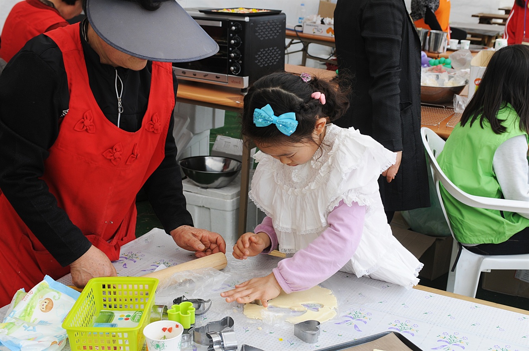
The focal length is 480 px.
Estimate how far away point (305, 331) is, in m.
1.05
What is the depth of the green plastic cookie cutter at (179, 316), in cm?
104.6
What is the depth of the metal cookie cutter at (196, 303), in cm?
113.3
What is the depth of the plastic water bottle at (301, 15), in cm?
843.0
